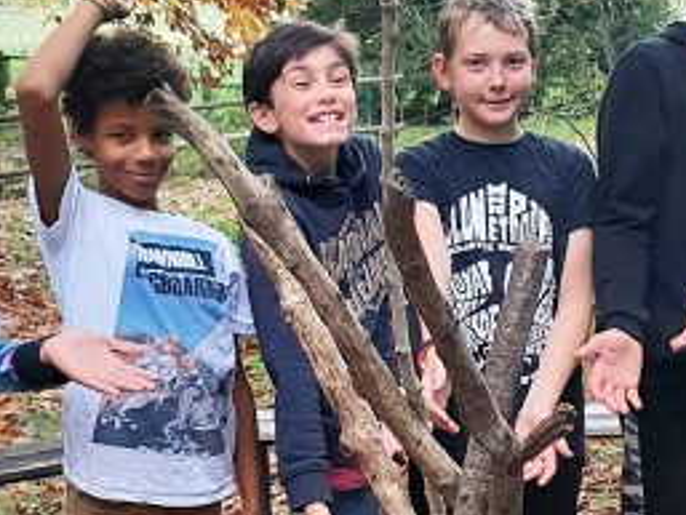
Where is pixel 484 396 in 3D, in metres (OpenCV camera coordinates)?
(0.16, 0.15, 1.51)

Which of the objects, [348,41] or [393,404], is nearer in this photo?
[393,404]

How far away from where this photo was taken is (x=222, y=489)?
9.63 ft

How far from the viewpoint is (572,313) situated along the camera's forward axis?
333cm

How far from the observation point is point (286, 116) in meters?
3.06

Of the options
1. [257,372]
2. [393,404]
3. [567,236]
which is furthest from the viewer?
[257,372]

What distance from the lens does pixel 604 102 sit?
133 inches

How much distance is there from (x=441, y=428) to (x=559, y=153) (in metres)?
0.93

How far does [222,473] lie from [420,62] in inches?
495

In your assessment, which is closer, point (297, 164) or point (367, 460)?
point (367, 460)

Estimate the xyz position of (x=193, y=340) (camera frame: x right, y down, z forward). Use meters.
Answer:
(-0.31, 0.18, 2.94)

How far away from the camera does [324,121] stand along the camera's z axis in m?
3.02

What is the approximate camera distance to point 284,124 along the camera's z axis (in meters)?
3.08

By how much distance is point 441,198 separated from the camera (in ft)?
11.3

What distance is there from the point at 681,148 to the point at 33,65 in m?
1.55

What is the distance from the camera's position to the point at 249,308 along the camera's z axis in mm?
3017

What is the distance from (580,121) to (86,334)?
1299 centimetres

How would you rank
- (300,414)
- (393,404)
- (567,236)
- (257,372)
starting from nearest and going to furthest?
(393,404)
(300,414)
(567,236)
(257,372)

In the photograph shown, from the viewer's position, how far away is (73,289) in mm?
2898

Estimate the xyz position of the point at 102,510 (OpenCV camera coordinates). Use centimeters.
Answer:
(-50, 53, 289)

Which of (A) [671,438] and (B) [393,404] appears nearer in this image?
(B) [393,404]

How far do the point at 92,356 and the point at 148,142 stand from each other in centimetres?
61

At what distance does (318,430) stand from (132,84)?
81 centimetres
